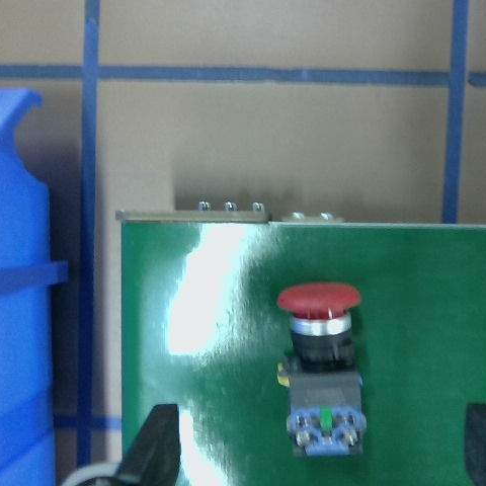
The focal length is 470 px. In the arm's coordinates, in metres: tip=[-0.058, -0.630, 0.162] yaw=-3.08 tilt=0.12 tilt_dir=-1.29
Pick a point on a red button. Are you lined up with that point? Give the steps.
Red button: at (320, 353)
Spot straight below the gripper: (320, 358)
Offset right in the picture ≈ 0.000 m
Offset up in the picture ≈ 0.003 m
Picture right, in the arm's axes = (cos(yaw), sin(yaw)) = (cos(-3.08), sin(-3.08)) = (-0.998, -0.062)
Picture up, in the arm's axes = (-sin(yaw), cos(yaw)) = (0.062, -0.998)
Move = offset right · picture right + offset up · picture up = 0.000 · (-0.998, -0.062) + 0.003 · (0.062, -0.998) = (0.000, -0.003) m
New position = tip + move = (-0.058, -0.630) + (0.000, -0.003) = (-0.058, -0.633) m
Distance to move = √(0.000² + (-0.003)²) = 0.003 m
Lined up (within 0.02 m)? 0.003 < 0.02, so yes
